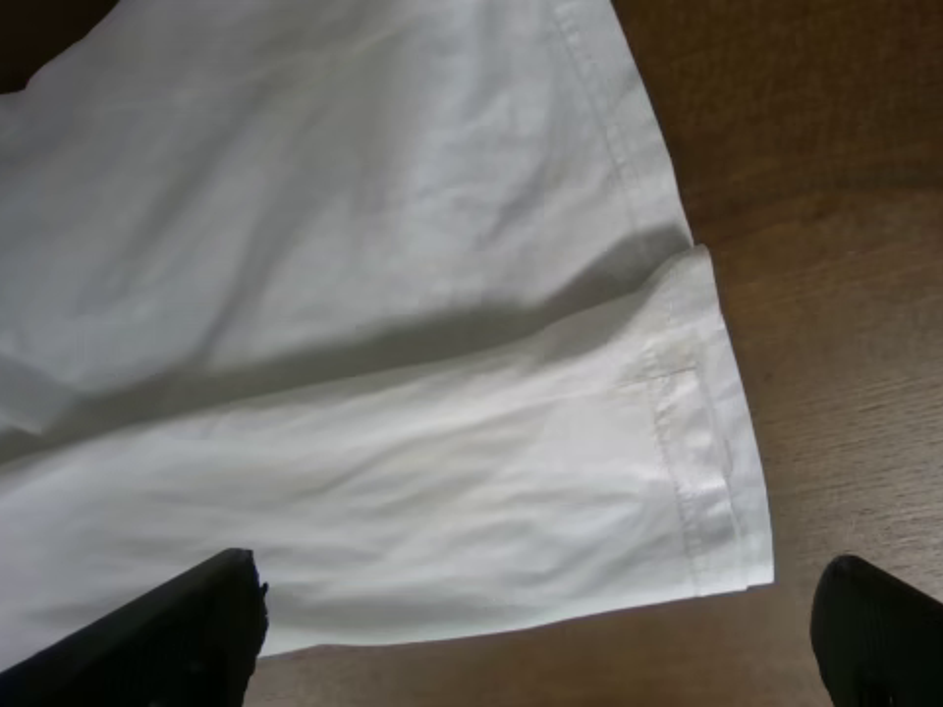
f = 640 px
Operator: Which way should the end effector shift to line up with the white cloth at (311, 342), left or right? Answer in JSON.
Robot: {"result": "left"}
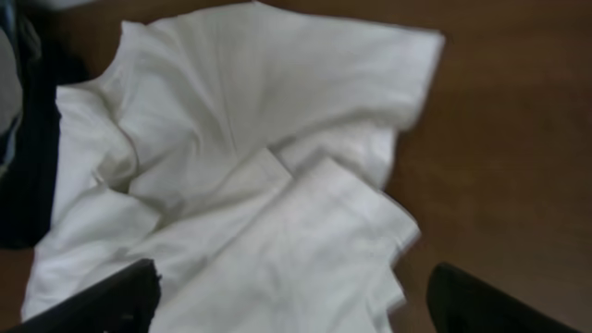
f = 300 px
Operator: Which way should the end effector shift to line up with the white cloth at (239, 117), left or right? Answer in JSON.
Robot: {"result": "left"}
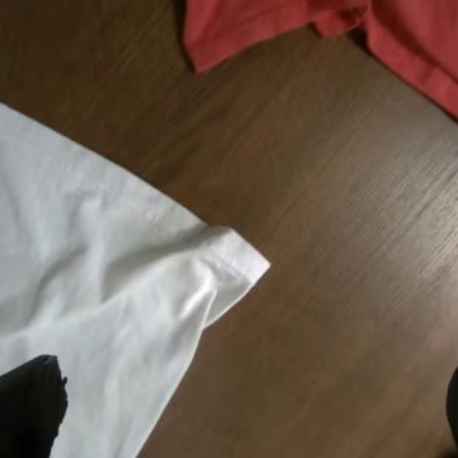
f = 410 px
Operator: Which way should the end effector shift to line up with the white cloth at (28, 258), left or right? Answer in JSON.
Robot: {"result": "left"}
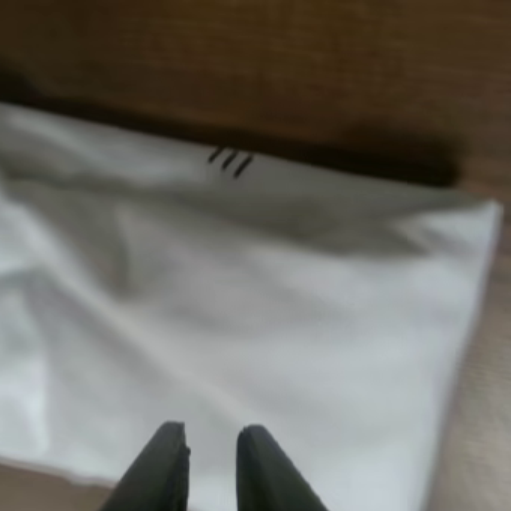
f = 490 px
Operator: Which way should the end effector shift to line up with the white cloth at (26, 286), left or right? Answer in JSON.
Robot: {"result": "left"}
